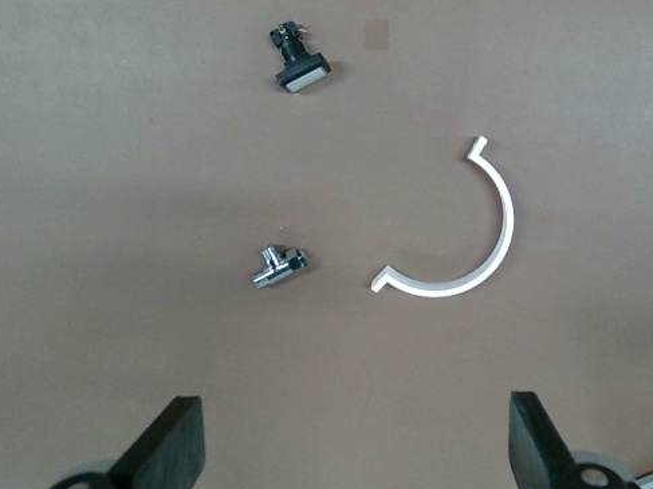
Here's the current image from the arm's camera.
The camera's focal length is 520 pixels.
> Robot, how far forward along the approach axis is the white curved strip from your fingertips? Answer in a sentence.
The along-axis distance from the fingertips to the white curved strip works out to 38.3 centimetres.
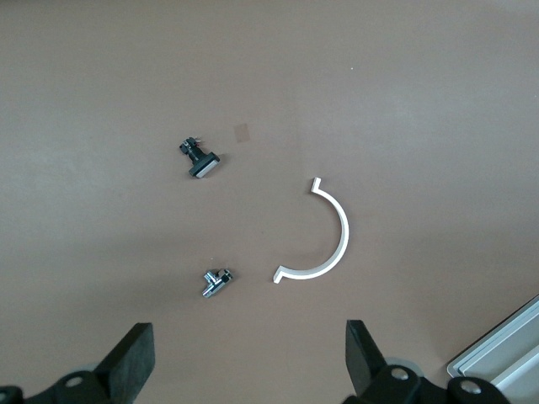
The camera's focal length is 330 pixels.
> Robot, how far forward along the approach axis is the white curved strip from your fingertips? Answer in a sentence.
The along-axis distance from the fingertips to the white curved strip works out to 40.1 centimetres.
